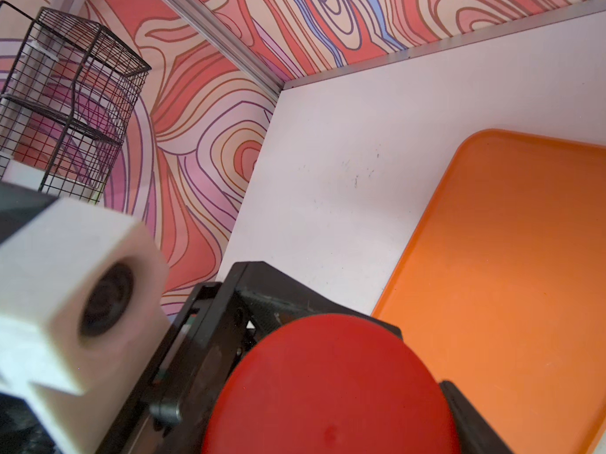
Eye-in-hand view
Measured against the red lid, does the orange tray at <557, 244> sit left or right in the frame?
Answer:
right
In the image, should the orange tray at <557, 244> move up or down to reach the red lid?
Answer:
down
To be at the orange tray at <557, 244>, must the red lid go farther from the camera or closer to it?
Answer:
farther
